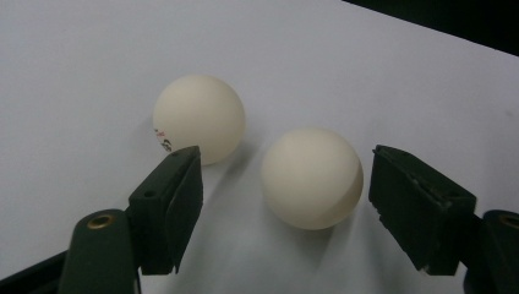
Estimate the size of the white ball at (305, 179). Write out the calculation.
Actual size ≈ 3.6 cm
Endpoints: (262, 184), (361, 173)
Apparent size = √((361 - 262)² + (184 - 173)²) = 100 px
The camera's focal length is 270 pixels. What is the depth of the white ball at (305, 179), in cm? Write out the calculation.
Depth = focal length × actual size / apparent size = 270 × 3.6 / 100 = 9.7 cm
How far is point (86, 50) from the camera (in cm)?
17.4
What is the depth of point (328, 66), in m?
0.19
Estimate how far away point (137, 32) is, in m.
0.19
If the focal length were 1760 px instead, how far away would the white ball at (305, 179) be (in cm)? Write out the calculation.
Depth = focal length × actual size / apparent size = 1760 × 3.6 / 100 = 63.4 cm
